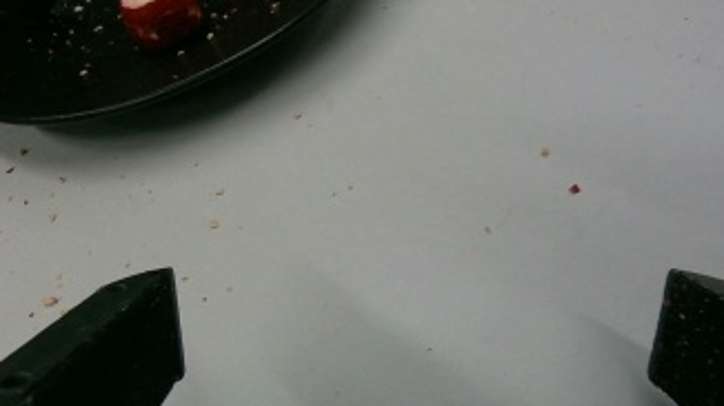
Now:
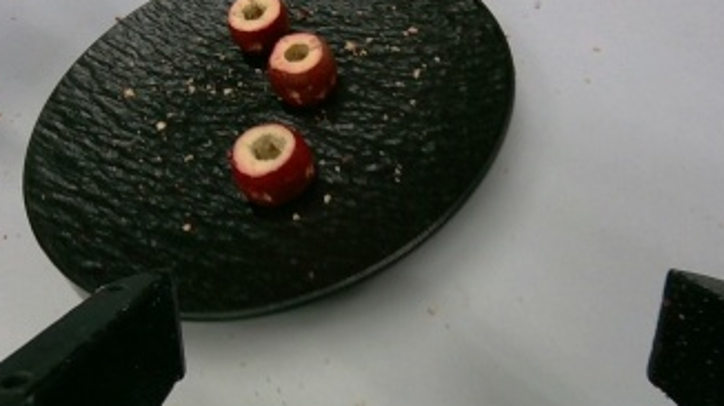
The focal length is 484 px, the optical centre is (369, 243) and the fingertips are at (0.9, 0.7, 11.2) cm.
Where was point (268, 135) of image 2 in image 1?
out of view
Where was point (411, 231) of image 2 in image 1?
[278, 24]
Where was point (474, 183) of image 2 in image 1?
out of view
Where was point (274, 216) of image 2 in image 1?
[161, 55]
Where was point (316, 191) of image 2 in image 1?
[201, 33]
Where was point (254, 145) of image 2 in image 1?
out of view
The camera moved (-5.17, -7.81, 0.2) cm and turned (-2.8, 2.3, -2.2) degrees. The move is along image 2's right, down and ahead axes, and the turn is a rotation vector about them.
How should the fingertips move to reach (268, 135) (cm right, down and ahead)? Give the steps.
In image 1: out of view, so can't triangulate
Depth: about 18.2 cm
Right of the camera = (x - centre x) * depth / focal length = (268 - 369) * 18.2 / 484 = -3.8 cm
Down from the camera = (y - centre y) * depth / focal length = (135 - 243) * 18.2 / 484 = -4.1 cm
From the fingertips = (right, down, depth) - fingertips = (-3.8, -4.1, 18.2) - (0.9, 0.7, 11.2) = (-4.7, -4.8, 7.0) cm
Is that point where the fingertips would close? no
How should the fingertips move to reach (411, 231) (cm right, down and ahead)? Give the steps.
In image 1: (278, 24)
Lens distortion: small
With the camera's turn undone = (278, 24) rotated by (2.8, -2.3, 2.2) degrees = (265, -11)
Parallax in y = -11 - 231 = -242 px
Pixels from centre = -11 - 243 = -254 px
Depth = (focal length * move down - pixels from centre * move ahead) / parallax = (484 * (-7.81) - (-254) * 0.2) / (-242) = (-3780.04 - (-50.8)) / (-242) = -3729.24 / (-242) = 15.4 cm
Right of the camera = (x - centre x) * depth / focal length = (411 - 369) * 15.4 / 484 = 1.3 cm
Down from the camera = (y - centre y) * depth / focal length = (231 - 243) * 15.4 / 484 = -0.4 cm
From the fingertips = (right, down, depth) - fingertips = (1.3, -0.4, 15.4) - (0.9, 0.7, 11.2) = (0.4, -1.1, 4.2) cm
Is that point where the fingertips would close? no
